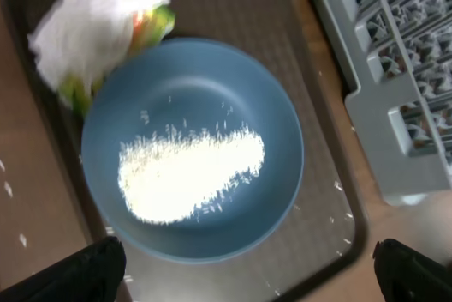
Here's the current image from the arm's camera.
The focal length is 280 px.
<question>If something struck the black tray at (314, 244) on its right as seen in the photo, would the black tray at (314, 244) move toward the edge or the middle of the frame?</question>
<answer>the middle</answer>
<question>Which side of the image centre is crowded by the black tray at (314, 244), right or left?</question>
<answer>right</answer>
